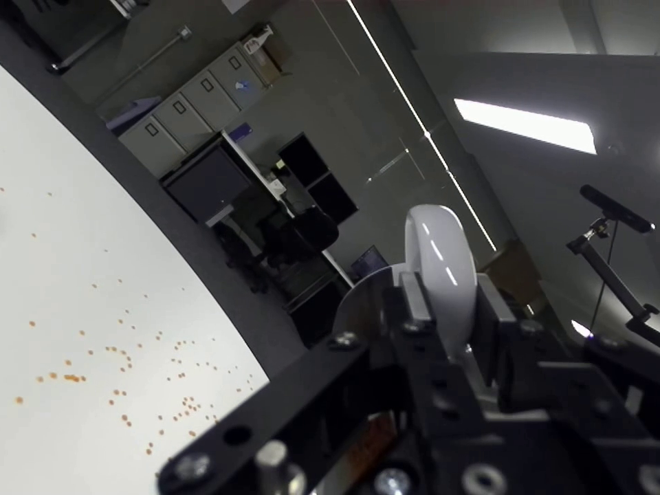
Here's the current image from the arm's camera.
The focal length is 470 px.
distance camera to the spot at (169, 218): 3.7 metres.
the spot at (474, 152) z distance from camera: 5.3 metres.
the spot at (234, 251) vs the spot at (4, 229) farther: The spot at (234, 251).
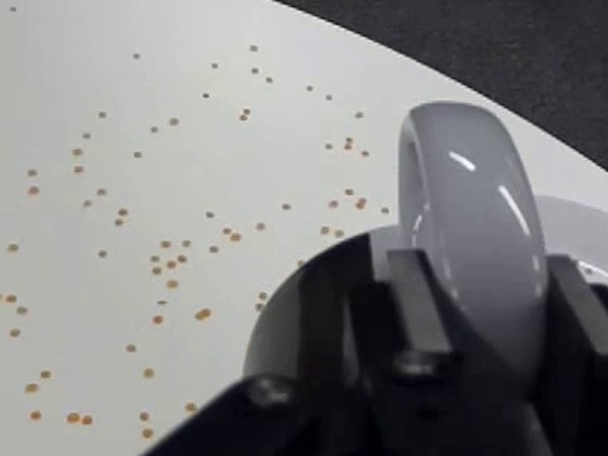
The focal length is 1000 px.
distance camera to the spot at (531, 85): 2.0 metres.
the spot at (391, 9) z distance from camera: 2.1 metres.
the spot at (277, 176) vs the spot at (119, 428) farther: The spot at (277, 176).
